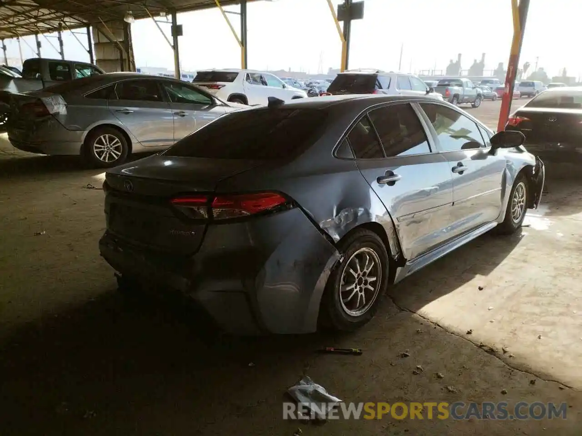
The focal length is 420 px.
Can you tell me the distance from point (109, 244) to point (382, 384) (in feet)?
5.80

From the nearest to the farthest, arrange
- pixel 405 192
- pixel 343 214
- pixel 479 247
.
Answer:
pixel 343 214
pixel 405 192
pixel 479 247

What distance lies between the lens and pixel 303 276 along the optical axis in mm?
2158

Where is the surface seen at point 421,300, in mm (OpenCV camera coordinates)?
(957, 604, 3078)

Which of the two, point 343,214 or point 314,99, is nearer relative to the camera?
point 343,214

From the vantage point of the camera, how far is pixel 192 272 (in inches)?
81.5

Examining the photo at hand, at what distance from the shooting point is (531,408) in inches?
80.0

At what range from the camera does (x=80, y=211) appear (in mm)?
5027

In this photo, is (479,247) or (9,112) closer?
(479,247)

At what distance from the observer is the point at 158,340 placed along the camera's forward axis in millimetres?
2557

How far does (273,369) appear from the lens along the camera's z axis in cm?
232

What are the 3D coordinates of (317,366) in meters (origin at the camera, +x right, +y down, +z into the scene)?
(0.15, 0.82, 2.34)

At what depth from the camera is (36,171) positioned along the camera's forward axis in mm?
7223

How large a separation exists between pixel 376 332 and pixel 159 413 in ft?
4.46

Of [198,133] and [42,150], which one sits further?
[42,150]

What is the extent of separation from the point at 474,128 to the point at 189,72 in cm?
4181

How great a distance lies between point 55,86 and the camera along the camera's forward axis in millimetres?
6848

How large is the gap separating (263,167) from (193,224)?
46cm

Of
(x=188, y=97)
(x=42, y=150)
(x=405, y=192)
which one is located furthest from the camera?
(x=188, y=97)

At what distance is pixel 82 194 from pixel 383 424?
5.24m

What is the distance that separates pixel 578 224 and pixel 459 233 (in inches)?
90.4

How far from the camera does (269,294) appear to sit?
81.7 inches

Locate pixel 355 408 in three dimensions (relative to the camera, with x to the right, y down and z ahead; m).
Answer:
(0.31, 0.92, 2.03)
